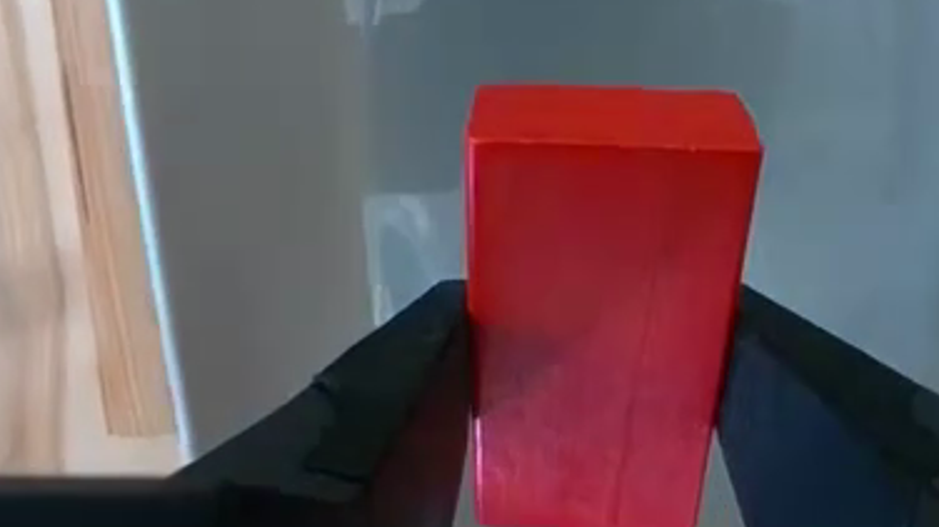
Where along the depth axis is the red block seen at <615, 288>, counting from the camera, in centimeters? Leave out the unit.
9.1
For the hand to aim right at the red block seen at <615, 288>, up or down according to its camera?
up
